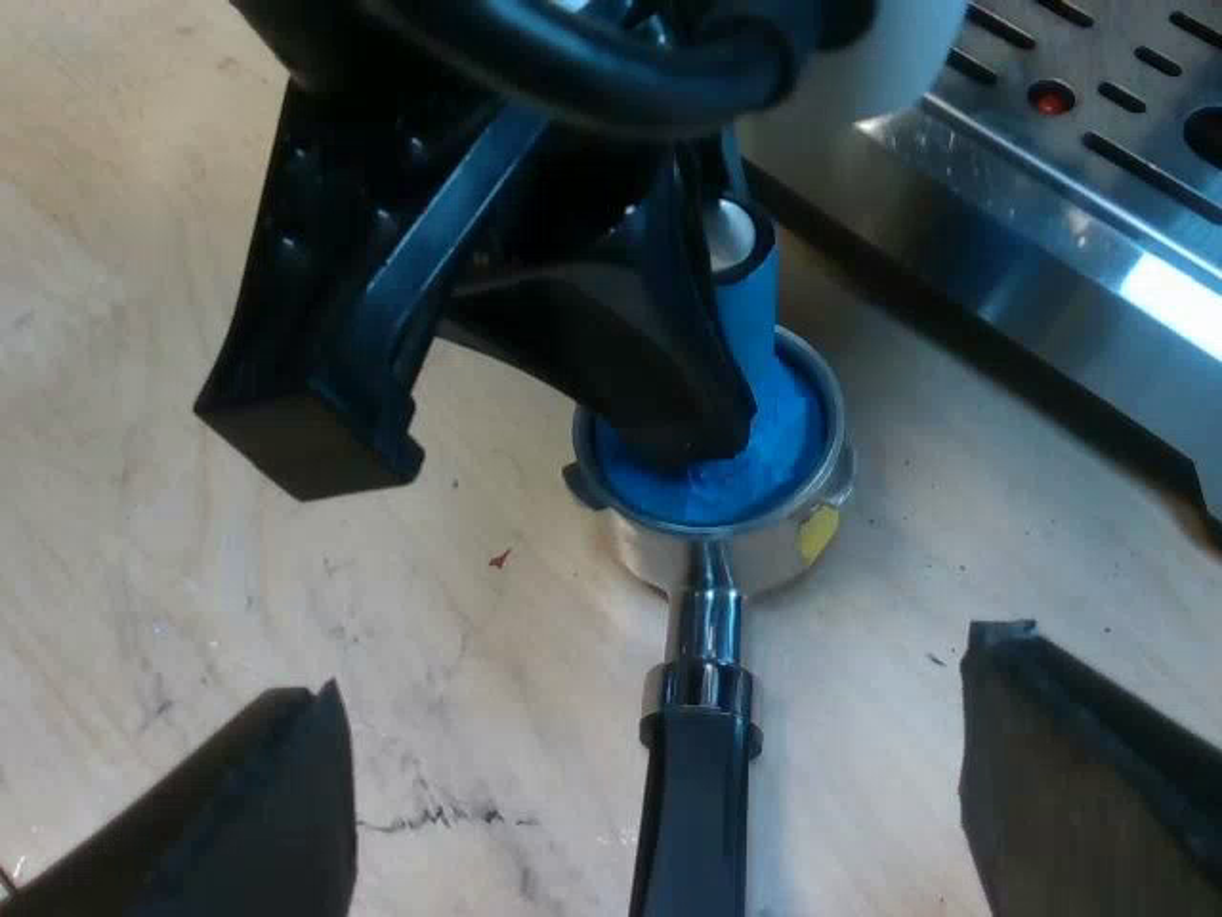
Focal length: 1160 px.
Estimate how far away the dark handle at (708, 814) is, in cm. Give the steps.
Physical span ≈ 2.0 cm
Edge pixels: (644, 810), (745, 817)
Apparent span = √((745 − 644)² + (817 − 810)²) = 101 px
Depth = focal length × physical span ÷ apparent span = 1160 × 2.0 ÷ 101 = 23.0 cm
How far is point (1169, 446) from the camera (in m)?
0.264
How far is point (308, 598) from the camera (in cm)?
27.8
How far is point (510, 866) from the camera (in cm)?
24.9
